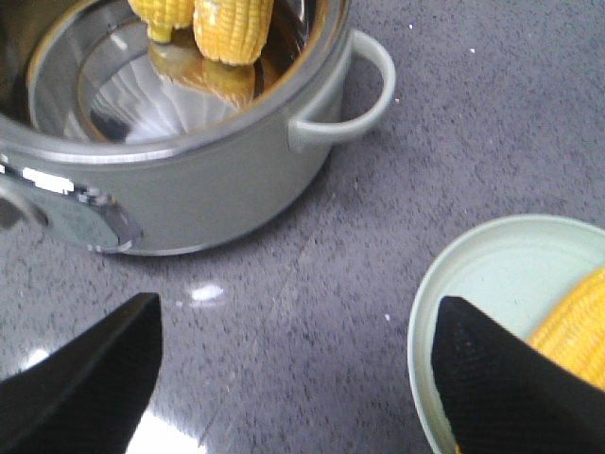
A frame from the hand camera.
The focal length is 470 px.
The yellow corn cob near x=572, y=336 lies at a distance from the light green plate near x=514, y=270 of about 6.0 centimetres.
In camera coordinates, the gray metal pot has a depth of 21.4 centimetres.
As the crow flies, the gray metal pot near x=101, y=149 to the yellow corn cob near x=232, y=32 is 12.5 centimetres.
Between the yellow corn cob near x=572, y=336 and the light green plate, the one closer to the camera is the yellow corn cob.
